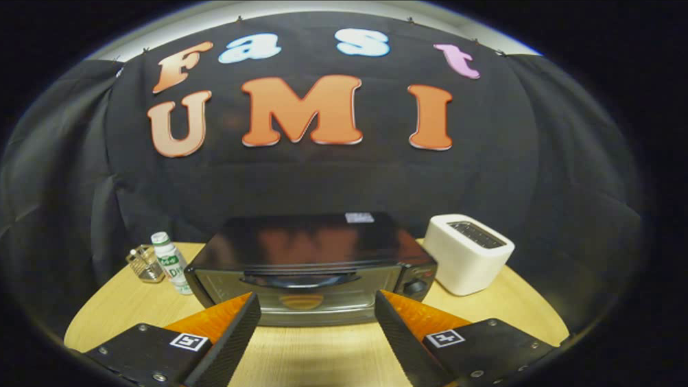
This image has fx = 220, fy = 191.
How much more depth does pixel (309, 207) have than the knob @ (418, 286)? 40.7 cm.
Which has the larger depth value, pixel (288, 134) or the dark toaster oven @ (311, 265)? Pixel (288, 134).
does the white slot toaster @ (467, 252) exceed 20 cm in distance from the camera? Yes.
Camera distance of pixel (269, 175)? 63.7 cm.
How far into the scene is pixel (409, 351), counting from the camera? 7.6 cm.
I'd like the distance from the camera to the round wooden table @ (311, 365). 24.6 cm.
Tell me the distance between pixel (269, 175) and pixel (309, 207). 16.7 cm.
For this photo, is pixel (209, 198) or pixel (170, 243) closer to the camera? Pixel (170, 243).
